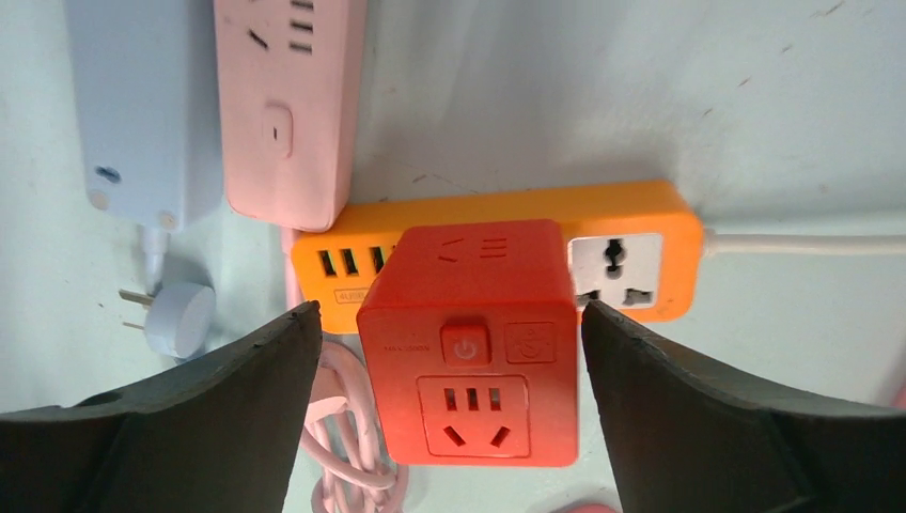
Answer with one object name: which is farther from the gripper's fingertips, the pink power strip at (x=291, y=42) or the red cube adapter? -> The pink power strip
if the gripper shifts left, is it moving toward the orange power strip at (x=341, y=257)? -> Yes
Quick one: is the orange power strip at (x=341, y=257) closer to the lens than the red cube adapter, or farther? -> Farther
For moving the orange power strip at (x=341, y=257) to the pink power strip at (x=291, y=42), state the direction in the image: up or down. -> Up
